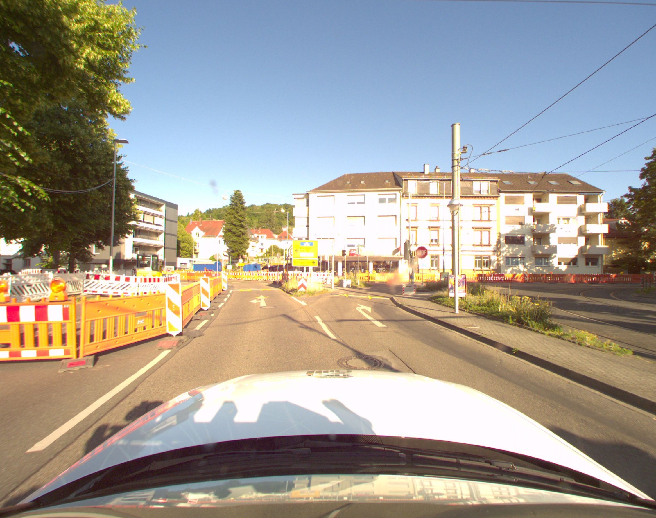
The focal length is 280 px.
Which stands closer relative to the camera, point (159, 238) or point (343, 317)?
point (343, 317)

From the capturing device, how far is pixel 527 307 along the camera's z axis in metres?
7.55

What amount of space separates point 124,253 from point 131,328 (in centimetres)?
4964

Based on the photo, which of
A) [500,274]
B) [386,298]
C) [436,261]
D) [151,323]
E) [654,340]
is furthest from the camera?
[436,261]

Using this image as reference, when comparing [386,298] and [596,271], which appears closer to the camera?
[386,298]

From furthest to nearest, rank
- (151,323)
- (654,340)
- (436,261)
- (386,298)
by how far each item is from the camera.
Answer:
(436,261) > (386,298) > (654,340) > (151,323)

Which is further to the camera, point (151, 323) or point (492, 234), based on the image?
point (492, 234)

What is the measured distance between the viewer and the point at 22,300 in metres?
9.48

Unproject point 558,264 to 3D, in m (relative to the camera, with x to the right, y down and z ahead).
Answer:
(30.80, 0.79, 37.98)

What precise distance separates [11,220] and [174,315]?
12469mm

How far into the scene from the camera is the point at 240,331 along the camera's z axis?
285 inches

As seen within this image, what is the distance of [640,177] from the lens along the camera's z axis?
2842 cm

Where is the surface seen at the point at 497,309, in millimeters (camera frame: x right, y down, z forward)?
(5438, 1618, 9086)

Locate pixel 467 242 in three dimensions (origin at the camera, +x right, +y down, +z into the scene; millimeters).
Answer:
(18740, -2095, 38047)

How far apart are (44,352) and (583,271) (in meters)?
51.1

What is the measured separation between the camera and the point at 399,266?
37744 mm

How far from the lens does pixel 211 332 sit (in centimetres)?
697

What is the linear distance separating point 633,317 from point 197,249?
3255 inches

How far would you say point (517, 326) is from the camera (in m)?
7.09

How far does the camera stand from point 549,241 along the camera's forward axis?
3850 centimetres

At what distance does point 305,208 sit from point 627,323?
35.5 m

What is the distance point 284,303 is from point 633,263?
56942mm

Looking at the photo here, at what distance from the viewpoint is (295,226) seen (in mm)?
40928
